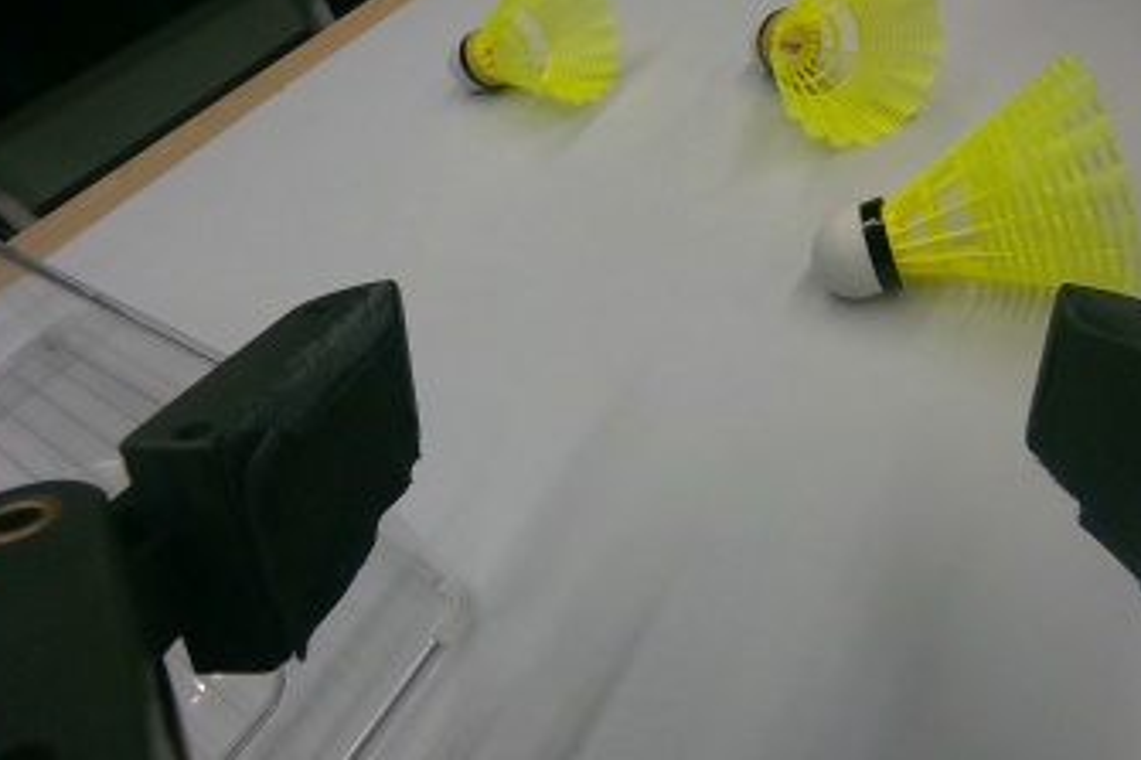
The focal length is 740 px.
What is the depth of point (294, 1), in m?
1.710
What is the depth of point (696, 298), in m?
0.241
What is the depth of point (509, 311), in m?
0.256
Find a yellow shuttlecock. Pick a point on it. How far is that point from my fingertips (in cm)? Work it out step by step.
Where the fingertips would meet: at (707, 319), depth: about 10.8 cm
Yellow shuttlecock: at (539, 49), depth: about 35.9 cm
Forward = object depth - fingertip depth = 35.9 - 10.8 = 25.1 cm
Right of the fingertips: about -7.0 cm
Down from the fingertips: about -14.2 cm
Total distance = sqrt(forward^2 + right^2 + down^2) = sqrt(25.1^2 + (-7.0)^2 + (-14.2)^2) = 29.7 cm
